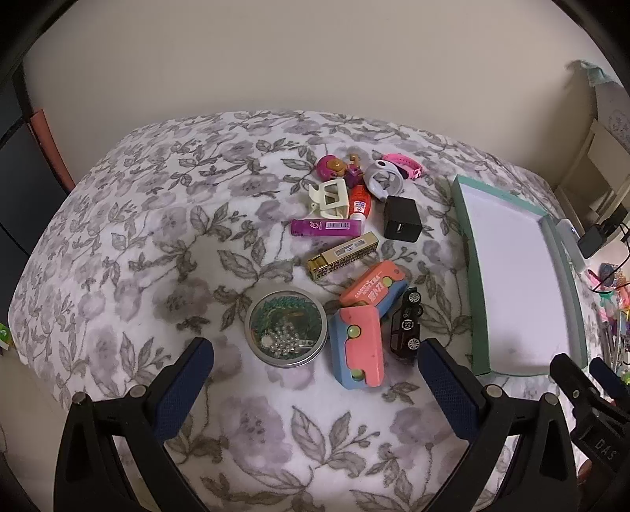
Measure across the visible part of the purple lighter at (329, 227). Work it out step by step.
Real size: about 8.0 cm
Edges: (290, 227), (361, 228)
Apparent size = sqrt((361 - 290)^2 + (228 - 227)^2) = 71 px
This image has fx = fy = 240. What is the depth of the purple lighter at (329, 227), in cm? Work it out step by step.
Distance = focal length * real size / apparent size = 240 * 8.0 / 71 = 27.0 cm
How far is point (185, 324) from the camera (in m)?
0.220
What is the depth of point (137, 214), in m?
0.305
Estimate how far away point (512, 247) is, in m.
0.273
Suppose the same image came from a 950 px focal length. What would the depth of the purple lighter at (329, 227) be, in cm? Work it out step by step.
Distance = focal length * real size / apparent size = 950 * 8.0 / 71 = 107.0 cm
